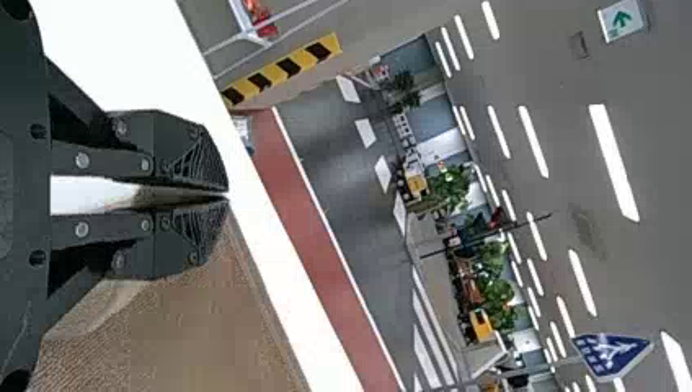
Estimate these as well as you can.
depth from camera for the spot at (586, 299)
626.5 cm.
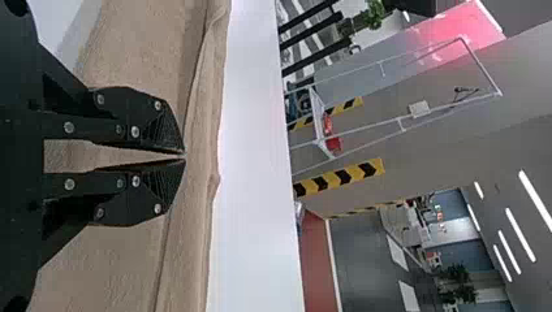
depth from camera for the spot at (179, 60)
32.2 cm.
